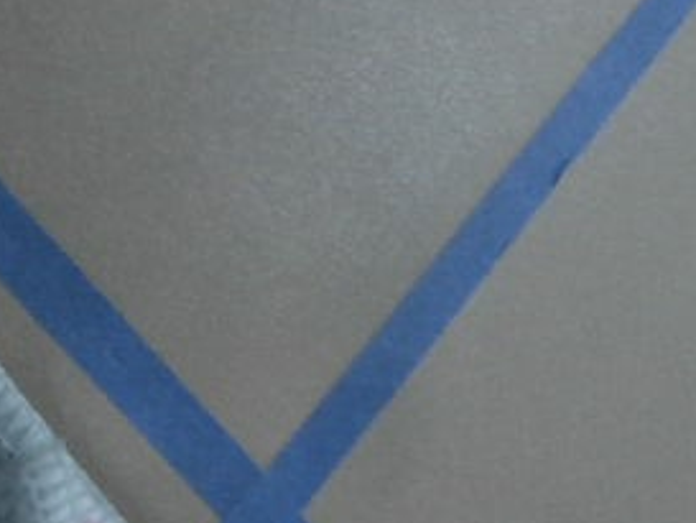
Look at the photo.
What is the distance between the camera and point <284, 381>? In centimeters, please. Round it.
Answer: 20 cm, roughly.
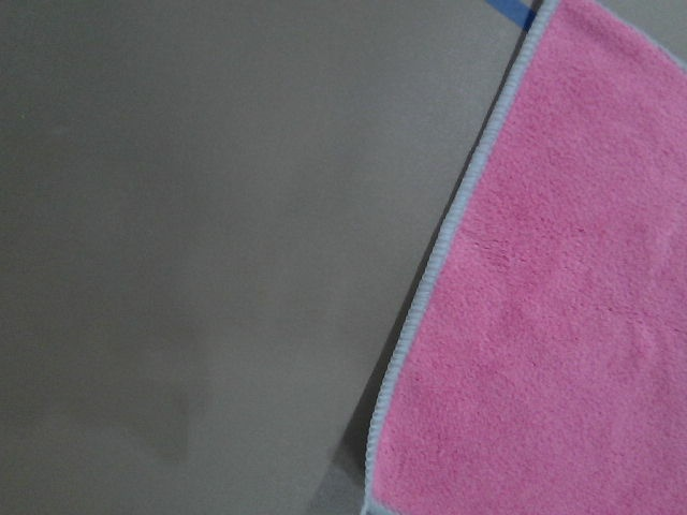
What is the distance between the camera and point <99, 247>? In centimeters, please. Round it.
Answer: 17 cm, roughly.
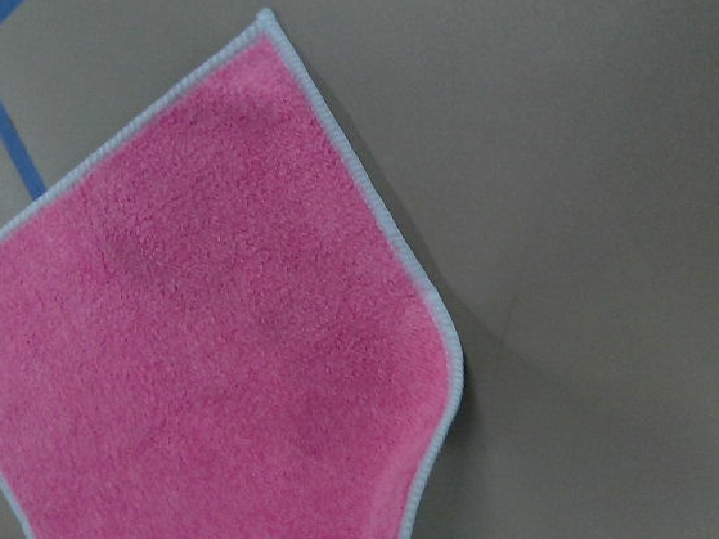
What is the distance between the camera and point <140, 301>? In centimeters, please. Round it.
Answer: 26 cm, roughly.
